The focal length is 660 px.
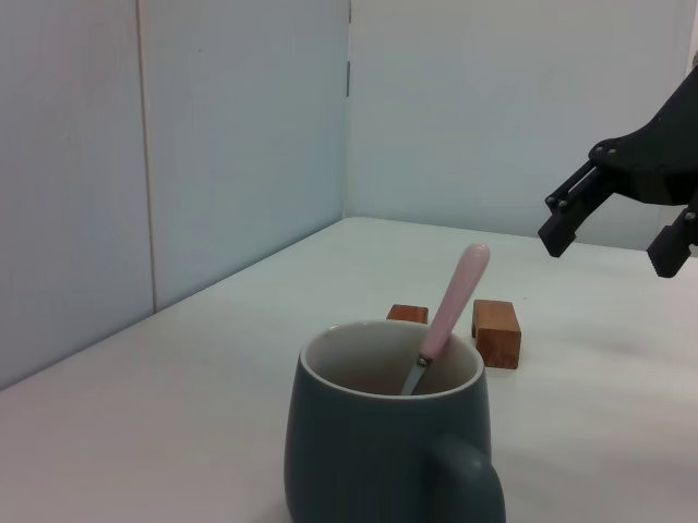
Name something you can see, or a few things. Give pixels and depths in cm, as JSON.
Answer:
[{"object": "grey cup", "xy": [381, 447], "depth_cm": 25.3}]

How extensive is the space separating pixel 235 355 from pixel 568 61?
0.54m

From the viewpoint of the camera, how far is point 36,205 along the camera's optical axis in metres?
0.42

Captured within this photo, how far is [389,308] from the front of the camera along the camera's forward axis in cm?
58.1

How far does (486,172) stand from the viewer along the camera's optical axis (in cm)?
83.8

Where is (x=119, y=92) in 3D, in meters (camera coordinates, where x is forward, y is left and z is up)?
(0.476, 0.158, 0.123)

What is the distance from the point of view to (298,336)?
1.707 feet

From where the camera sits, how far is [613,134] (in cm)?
78.0

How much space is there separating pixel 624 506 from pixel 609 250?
1.621 feet

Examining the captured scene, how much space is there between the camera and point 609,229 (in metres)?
0.81

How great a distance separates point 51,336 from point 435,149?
54.3 centimetres

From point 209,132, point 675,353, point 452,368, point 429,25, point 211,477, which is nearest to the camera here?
point 452,368

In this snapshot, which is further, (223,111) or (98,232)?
(223,111)

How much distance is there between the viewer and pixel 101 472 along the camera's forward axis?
350 mm

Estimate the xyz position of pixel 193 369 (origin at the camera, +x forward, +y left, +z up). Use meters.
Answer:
(0.461, 0.102, -0.073)

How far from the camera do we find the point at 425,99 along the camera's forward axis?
83.5 cm

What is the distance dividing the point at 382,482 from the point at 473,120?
64.3 cm

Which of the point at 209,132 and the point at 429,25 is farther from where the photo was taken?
the point at 429,25
